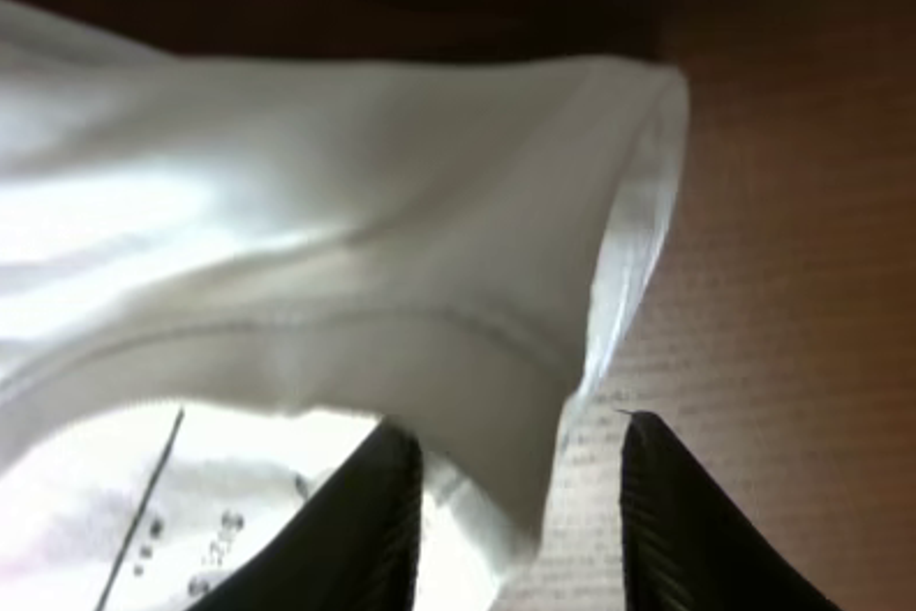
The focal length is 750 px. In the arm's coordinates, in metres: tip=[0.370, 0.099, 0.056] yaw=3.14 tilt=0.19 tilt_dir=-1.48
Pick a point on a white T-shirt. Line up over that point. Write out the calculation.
White T-shirt: at (146, 258)
Spot straight below the gripper: (529, 286)
Offset right in the image ≈ -0.067 m
Offset up in the image ≈ 0.015 m
Image right, in the arm's axes = (cos(yaw), sin(yaw)) = (cos(3.14), sin(3.14)) = (-1.000, 0.002)
Image up, in the arm's axes = (-sin(yaw), cos(yaw)) = (-0.002, -1.000)
Move = offset right * image right + offset up * image up = -0.067 * (-1.000, 0.002) + 0.015 * (-0.002, -1.000) = (0.067, -0.015) m
Goal = tip + move = (0.370, 0.099) + (0.067, -0.015) = (0.437, 0.084) m
Distance to move = sqrt(0.067^2 + (-0.015)^2) = 0.069 m
Lined up to begin with (within 0.02 m)? 0.069 >= 0.02, so no
